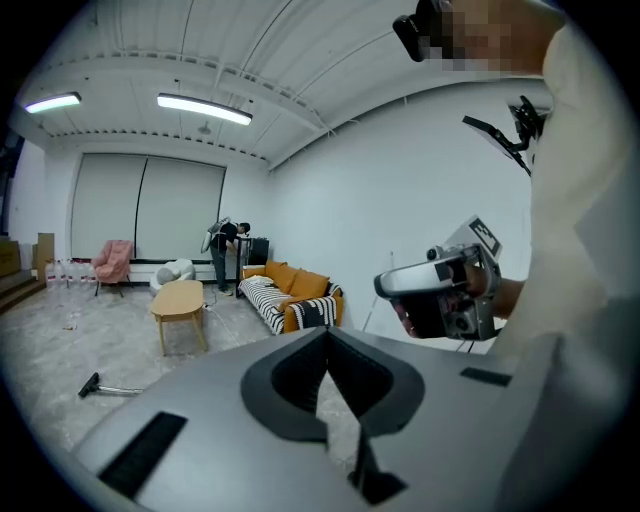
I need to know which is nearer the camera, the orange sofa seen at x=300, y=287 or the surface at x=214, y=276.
the orange sofa seen at x=300, y=287
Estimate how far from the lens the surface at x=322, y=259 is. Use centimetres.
195.2 centimetres
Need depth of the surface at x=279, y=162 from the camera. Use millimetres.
2833 millimetres
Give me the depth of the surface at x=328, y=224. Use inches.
74.3 inches
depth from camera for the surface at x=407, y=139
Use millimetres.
1136 millimetres
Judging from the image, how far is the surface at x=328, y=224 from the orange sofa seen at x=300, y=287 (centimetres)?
85.4 centimetres
